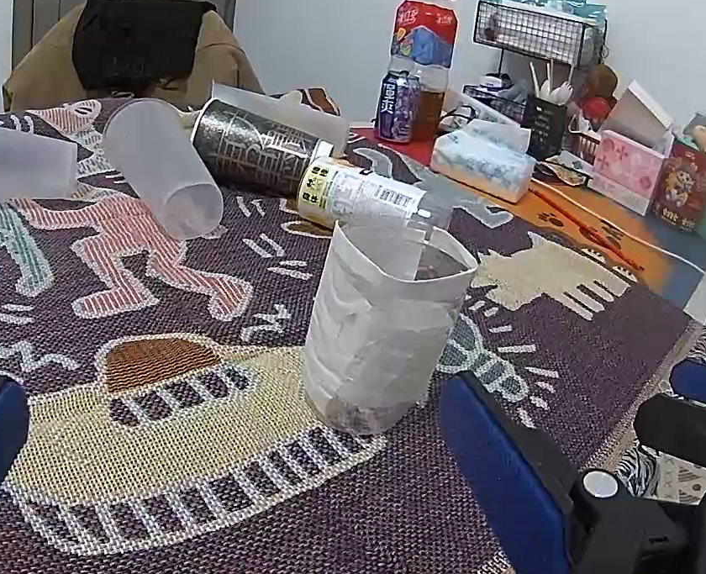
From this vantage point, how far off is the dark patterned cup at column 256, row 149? 489 millimetres.
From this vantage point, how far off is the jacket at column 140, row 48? 988 millimetres.
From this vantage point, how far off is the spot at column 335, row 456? 260 millimetres.
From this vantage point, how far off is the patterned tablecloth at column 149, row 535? 191 millimetres.
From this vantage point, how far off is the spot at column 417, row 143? 863 millimetres.
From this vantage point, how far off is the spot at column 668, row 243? 740 millimetres.
